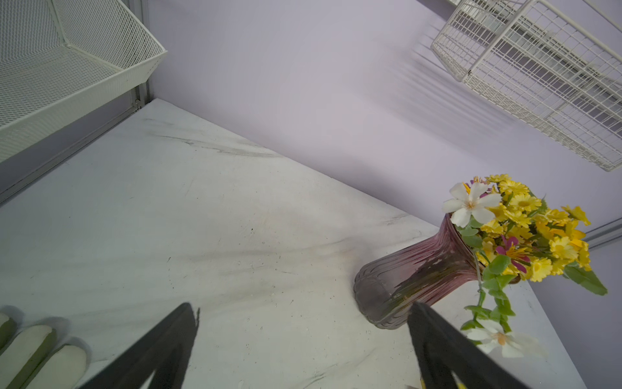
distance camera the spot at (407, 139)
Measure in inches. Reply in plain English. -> The spot at (407, 139) sits about 20.0 inches away.
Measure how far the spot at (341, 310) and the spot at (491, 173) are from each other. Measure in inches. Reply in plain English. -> I get 19.2 inches.
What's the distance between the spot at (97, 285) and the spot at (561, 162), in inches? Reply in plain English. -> My estimate is 35.0 inches.
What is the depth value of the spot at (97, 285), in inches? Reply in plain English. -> Approximately 10.5 inches.
